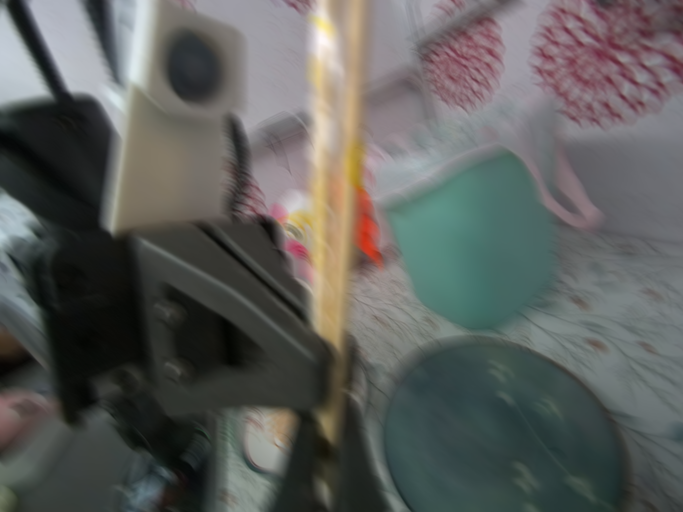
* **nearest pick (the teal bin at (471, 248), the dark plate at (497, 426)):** the dark plate
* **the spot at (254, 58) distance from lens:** 0.608 m
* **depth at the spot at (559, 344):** 0.377 m
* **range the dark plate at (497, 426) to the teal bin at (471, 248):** 0.184 m
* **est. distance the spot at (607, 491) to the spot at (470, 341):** 0.173 m
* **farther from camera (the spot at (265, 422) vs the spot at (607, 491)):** the spot at (265, 422)
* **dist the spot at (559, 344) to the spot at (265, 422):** 0.410 m
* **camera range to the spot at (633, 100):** 0.444 m
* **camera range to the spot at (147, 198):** 0.103 m
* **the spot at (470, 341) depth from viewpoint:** 0.391 m
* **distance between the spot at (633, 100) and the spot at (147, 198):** 0.642 m
